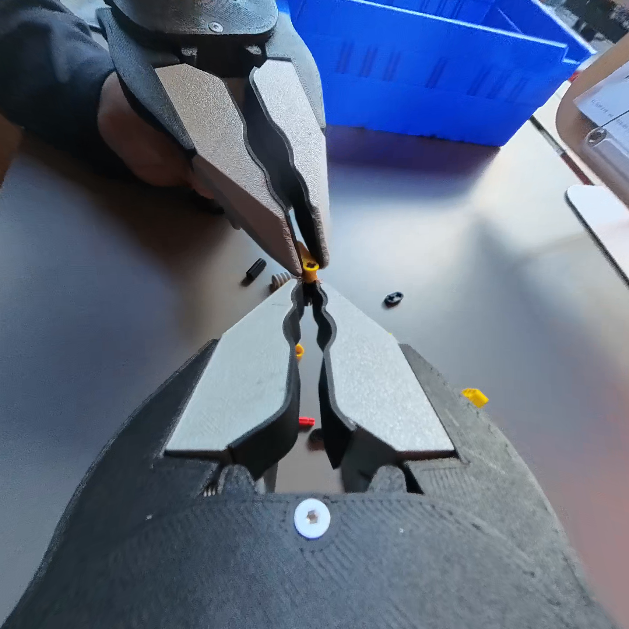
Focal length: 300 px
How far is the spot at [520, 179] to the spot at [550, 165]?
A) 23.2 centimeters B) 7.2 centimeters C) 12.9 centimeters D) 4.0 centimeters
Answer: B) 7.2 centimeters
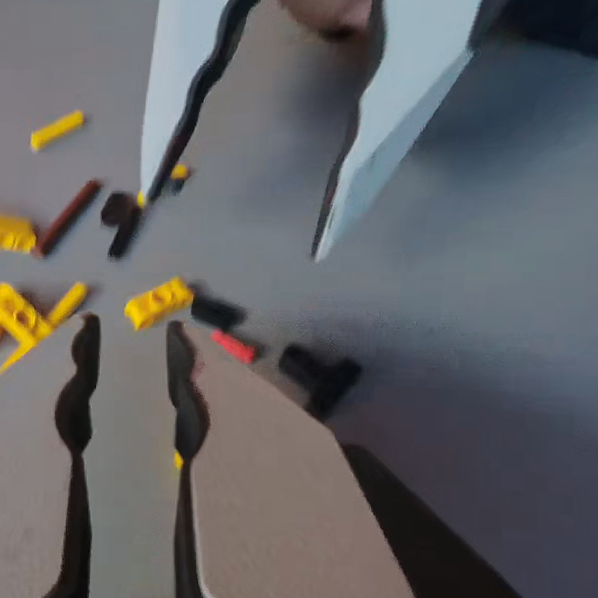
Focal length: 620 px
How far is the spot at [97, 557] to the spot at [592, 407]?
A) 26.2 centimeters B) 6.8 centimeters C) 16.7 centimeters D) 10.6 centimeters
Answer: C) 16.7 centimeters
